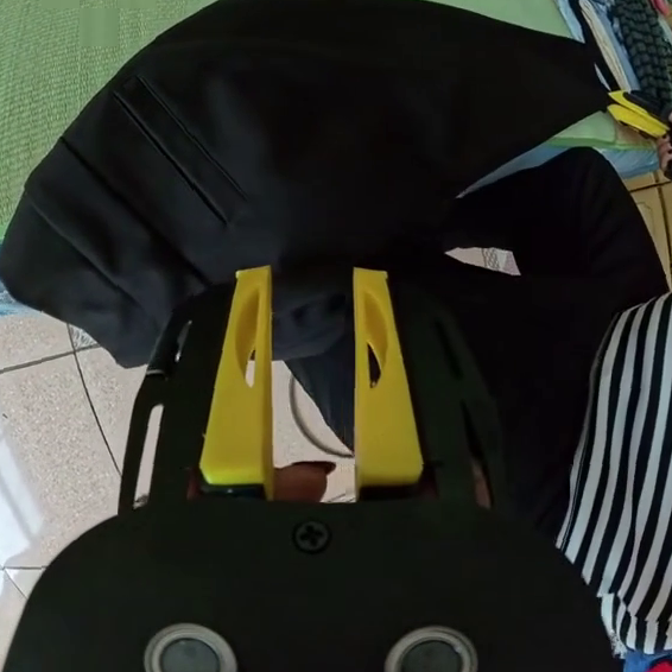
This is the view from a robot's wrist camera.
How far does the surface at (582,490) lie from the point of view of this shot? (Unit: cm) No need to be exact. 20 cm
Between the surface at (536,428) and the surface at (582,490), what's the distance? (Unit: cm) No need to be exact. 6 cm
Give me the depth of the surface at (455,432). (Unit: cm) No need to be exact. 7 cm
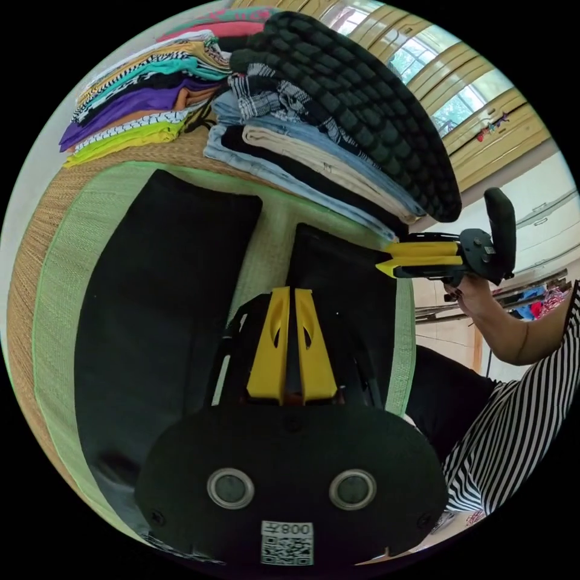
How far does the surface at (183,322) lie from the point of view of this shot? (Unit: cm) No need to be exact. 14 cm
Between the surface at (284,251) and the surface at (193,230), what's the distance? (Unit: cm) No need to be exact. 10 cm
Give me the depth of the surface at (319,366). (Unit: cm) No need to be exact. 7 cm
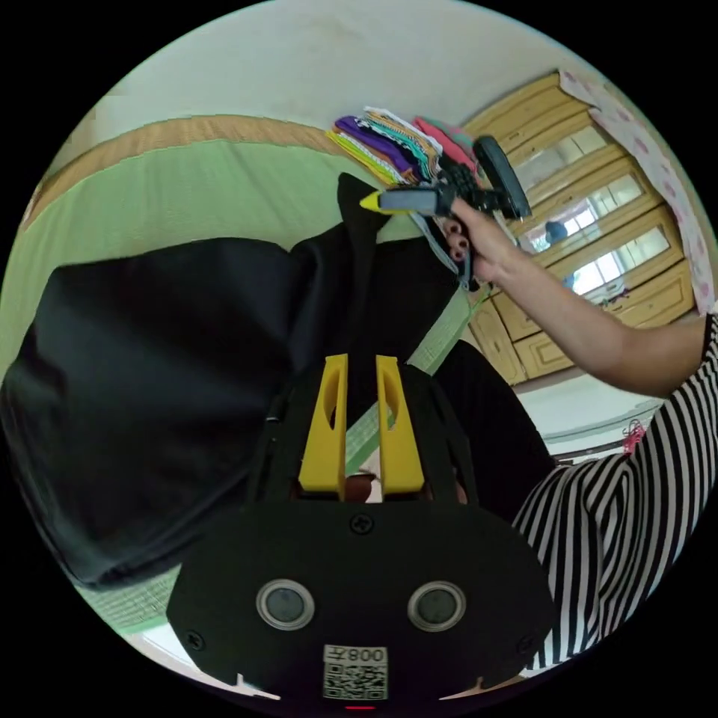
How far does the surface at (318,492) lie from the point of view of this shot? (Unit: cm) No need to be exact. 6 cm
Between the surface at (416,476) and the surface at (318,492), what's the distance? (Unit: cm) No need to be exact. 3 cm
Give me the depth of the surface at (400,479). (Unit: cm) No need to be exact. 6 cm
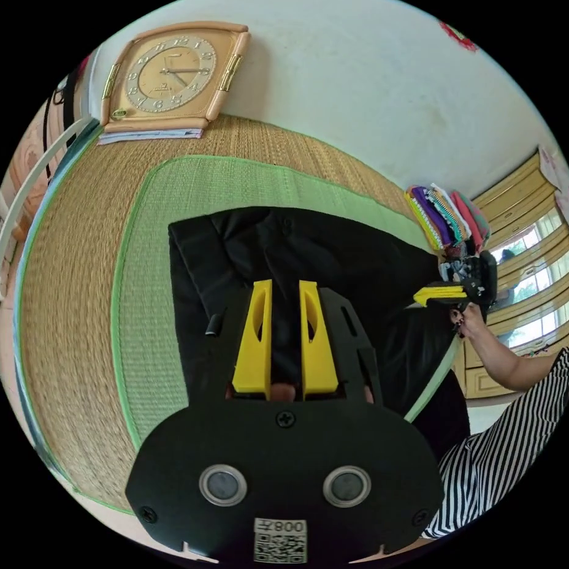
How far does the surface at (327,229) lie from the point of view of this shot? (Unit: cm) No need to be exact. 34 cm
Between the surface at (238,144) and the surface at (159,292), what's the distance? (Unit: cm) No need to be exact. 41 cm
Give me the depth of the surface at (297,183). (Unit: cm) No need to be exact. 39 cm
